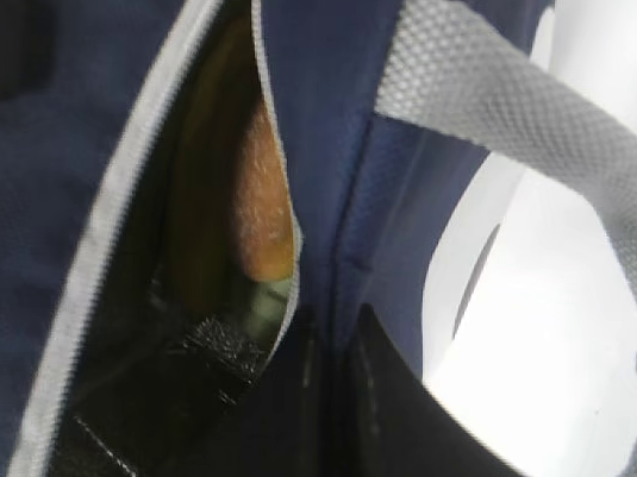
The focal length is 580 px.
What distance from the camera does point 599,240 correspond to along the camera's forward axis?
0.30 m

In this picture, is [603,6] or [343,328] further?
[603,6]

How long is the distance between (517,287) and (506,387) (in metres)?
0.05

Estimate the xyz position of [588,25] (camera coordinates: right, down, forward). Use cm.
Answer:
(14.3, -11.3, 30.3)

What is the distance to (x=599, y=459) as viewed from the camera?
0.986 feet

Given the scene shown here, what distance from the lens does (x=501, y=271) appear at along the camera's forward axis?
309 millimetres

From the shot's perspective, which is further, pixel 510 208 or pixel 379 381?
pixel 510 208

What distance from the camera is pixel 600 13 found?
0.30 metres

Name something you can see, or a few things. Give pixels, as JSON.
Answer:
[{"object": "golden-brown bread", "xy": [263, 202]}]

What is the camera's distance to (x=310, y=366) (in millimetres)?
92

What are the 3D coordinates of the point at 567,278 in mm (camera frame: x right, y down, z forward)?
(130, 21, 304)

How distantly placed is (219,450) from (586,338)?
27.6 cm

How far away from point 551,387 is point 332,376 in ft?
0.80

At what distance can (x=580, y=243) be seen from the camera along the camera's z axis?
303mm

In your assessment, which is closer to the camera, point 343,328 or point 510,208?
point 343,328

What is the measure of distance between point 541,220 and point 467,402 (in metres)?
0.10

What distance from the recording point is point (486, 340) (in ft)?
1.02

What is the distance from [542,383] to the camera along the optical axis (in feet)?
1.00
